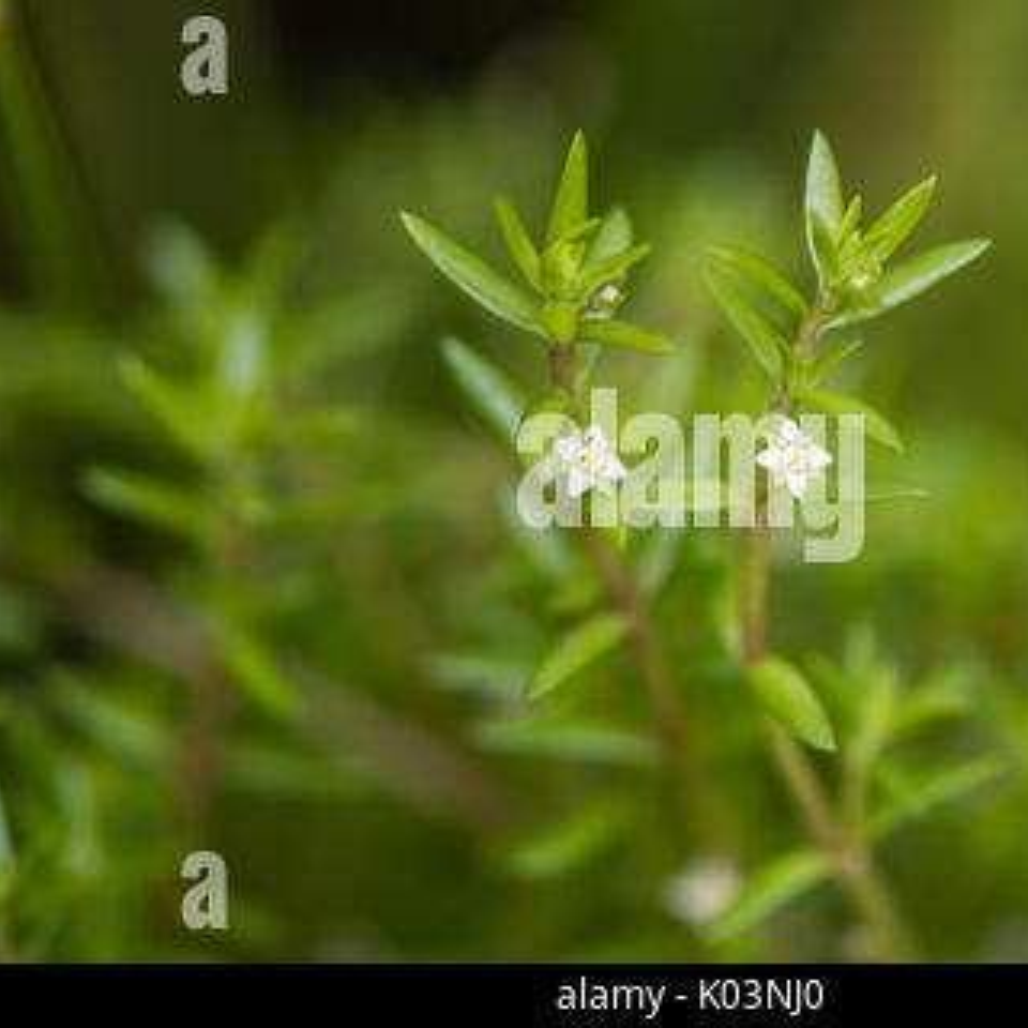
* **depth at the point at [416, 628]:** 271 mm
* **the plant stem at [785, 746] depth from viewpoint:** 199 mm
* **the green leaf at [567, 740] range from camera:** 214 mm
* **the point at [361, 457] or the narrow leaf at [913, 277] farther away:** the point at [361, 457]
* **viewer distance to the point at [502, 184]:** 320 mm
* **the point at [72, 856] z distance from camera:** 213 mm
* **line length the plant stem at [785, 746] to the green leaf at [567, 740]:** 25 mm
